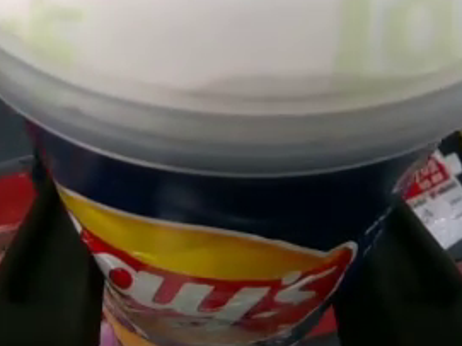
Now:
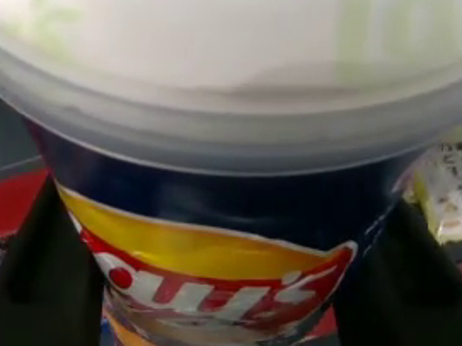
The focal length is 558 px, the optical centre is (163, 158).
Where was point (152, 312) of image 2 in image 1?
on the gripper
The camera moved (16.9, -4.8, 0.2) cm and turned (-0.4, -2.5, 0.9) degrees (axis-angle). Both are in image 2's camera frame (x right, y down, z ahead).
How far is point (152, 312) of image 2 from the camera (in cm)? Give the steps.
Match in image 1: it moves with the camera, so can't triangulate
Depth ≈ 8.4 cm
